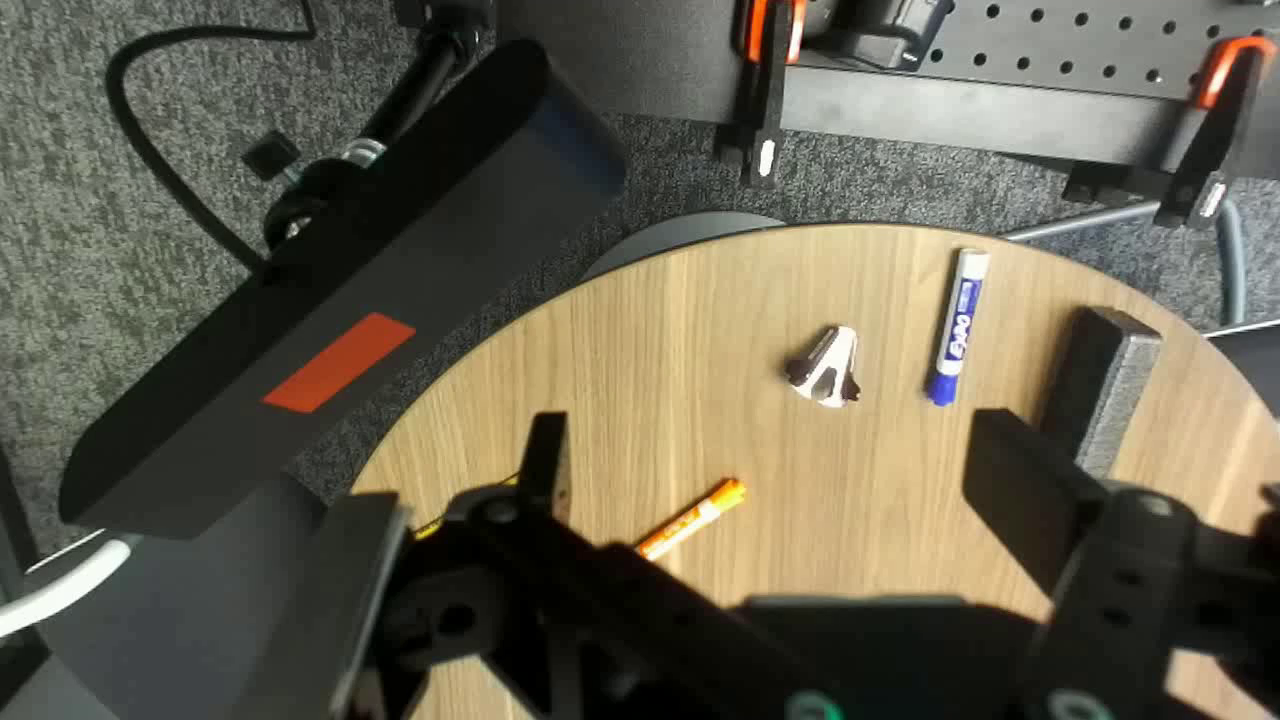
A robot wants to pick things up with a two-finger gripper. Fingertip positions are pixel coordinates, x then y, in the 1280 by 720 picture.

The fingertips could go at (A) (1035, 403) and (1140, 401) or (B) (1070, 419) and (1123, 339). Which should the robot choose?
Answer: A

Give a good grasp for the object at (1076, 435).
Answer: [[1054, 344], [1165, 343]]

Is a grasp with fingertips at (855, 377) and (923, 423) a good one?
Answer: No

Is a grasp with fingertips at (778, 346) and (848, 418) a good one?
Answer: Yes

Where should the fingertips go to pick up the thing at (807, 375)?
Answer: [[791, 341], [857, 407]]

